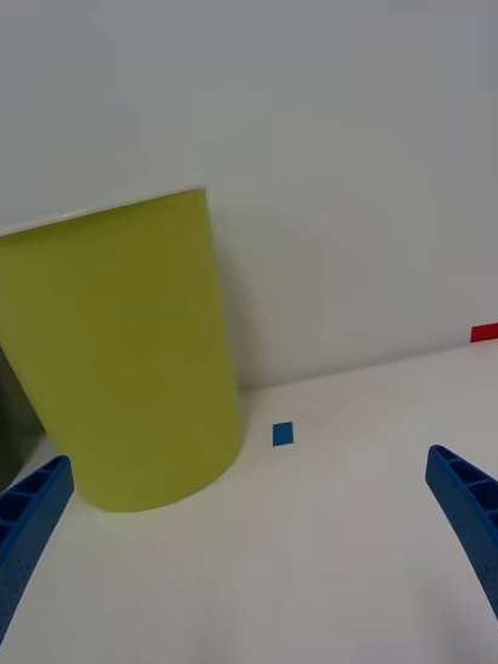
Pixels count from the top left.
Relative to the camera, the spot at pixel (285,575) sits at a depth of 28.8 centimetres.
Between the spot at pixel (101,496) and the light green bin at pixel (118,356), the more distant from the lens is the spot at pixel (101,496).
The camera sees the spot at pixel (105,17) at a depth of 41.0 centimetres.
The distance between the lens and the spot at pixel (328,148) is 45.2 centimetres.
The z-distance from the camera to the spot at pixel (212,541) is 32.9 centimetres.
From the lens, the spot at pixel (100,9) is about 40.8 centimetres away.
